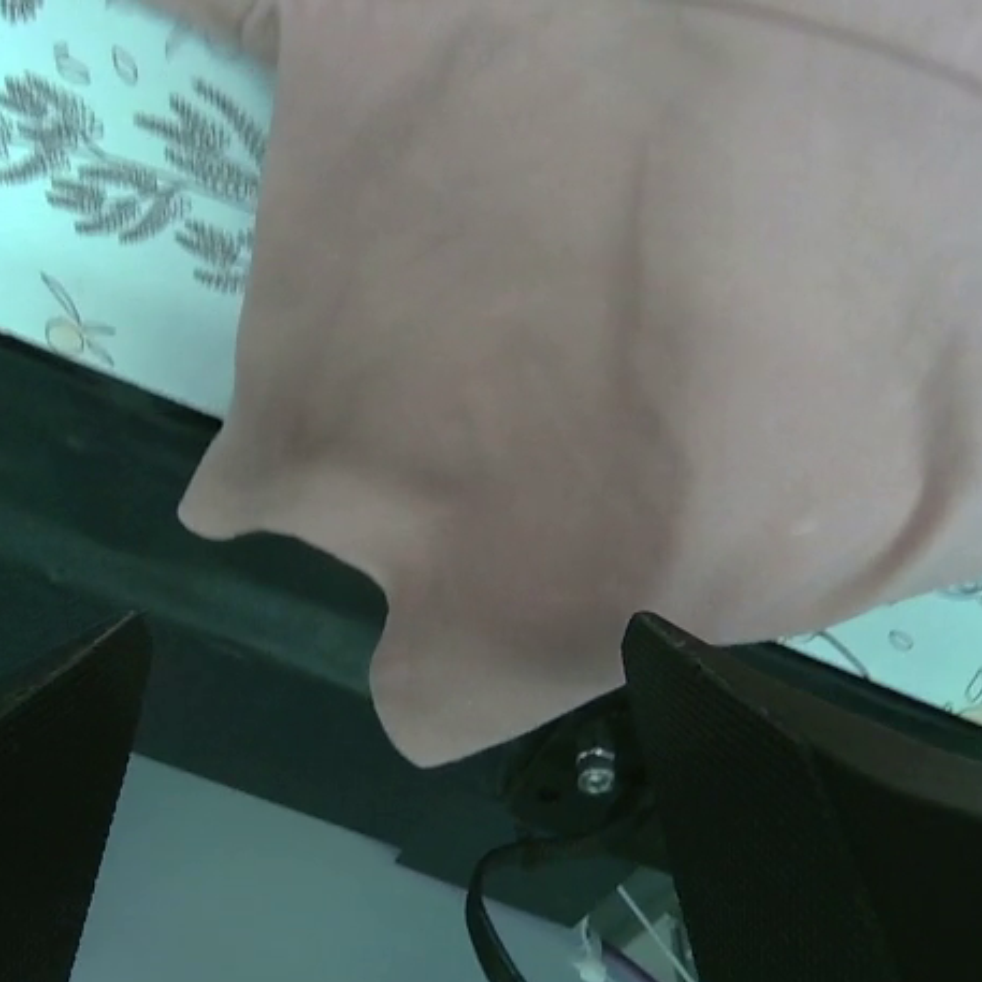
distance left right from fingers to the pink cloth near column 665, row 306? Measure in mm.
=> right: 54
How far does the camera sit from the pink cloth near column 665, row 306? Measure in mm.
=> 162
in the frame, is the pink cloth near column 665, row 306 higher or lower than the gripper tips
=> higher
